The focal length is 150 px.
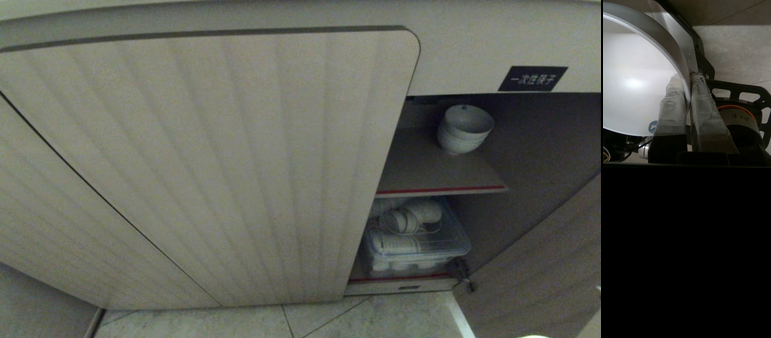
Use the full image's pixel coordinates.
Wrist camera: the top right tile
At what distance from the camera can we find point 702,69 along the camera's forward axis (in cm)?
52.0

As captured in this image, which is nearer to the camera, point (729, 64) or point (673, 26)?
point (673, 26)

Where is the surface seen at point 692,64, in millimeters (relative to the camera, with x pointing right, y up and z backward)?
(18, 66, -506)

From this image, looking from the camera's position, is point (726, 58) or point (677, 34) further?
point (726, 58)

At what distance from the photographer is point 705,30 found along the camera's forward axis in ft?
2.178

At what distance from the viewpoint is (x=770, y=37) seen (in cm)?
63.1

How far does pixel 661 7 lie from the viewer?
1.367 feet

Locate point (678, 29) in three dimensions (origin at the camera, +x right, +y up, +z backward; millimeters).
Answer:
(-25, 164, -448)

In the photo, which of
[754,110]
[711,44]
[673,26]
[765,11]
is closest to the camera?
[754,110]

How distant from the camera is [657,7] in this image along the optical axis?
0.420 metres

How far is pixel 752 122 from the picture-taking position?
0.256 metres

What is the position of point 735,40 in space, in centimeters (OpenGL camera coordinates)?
(20.5, 18.8, -66.1)

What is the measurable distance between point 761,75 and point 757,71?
2.9cm

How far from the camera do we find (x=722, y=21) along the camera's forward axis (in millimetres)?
632

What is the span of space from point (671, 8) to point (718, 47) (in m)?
0.317

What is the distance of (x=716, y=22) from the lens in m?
0.640

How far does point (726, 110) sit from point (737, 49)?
478mm

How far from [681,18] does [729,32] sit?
0.274 meters

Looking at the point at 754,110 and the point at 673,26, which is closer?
the point at 754,110

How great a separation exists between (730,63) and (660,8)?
0.424 metres

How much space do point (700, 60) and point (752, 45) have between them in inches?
11.43

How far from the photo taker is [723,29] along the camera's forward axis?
64.9 centimetres

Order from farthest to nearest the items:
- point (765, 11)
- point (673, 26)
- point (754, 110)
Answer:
point (765, 11)
point (673, 26)
point (754, 110)
